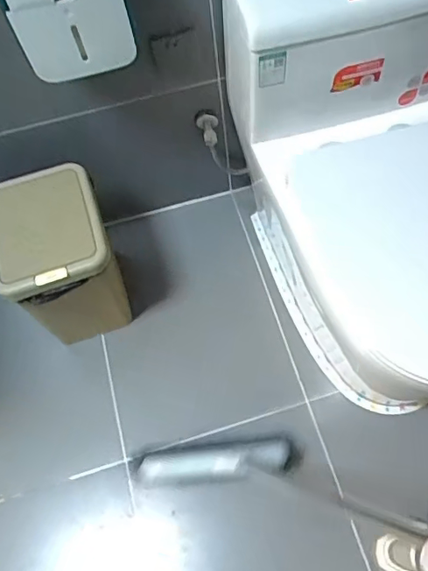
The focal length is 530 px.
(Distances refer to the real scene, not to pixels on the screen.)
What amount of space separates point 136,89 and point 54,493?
0.855 m

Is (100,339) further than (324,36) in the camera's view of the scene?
Yes

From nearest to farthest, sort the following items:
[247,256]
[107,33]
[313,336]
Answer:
[107,33], [313,336], [247,256]

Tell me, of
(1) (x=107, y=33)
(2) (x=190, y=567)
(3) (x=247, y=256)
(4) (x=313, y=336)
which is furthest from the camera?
(3) (x=247, y=256)

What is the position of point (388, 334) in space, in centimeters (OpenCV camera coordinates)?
(29.2, 8.1, 87.8)

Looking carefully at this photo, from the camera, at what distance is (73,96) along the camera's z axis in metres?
1.077

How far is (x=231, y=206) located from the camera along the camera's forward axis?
139.3cm

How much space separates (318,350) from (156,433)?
393 mm

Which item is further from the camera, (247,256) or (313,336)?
(247,256)

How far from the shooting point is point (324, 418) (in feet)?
3.730

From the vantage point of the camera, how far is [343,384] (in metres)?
1.161

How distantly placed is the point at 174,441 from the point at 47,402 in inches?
11.87

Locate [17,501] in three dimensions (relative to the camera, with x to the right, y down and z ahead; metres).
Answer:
(-0.403, 0.442, 1.141)

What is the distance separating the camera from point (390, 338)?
877 millimetres

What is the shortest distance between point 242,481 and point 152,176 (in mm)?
744

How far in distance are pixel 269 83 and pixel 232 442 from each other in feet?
2.306

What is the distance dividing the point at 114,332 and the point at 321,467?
543 mm

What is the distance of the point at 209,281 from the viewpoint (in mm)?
1403

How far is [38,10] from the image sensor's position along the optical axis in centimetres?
72.7

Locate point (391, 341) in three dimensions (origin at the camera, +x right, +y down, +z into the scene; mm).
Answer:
(297, 94, 877)

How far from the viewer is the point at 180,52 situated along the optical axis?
0.987 m

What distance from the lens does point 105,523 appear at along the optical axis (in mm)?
1117
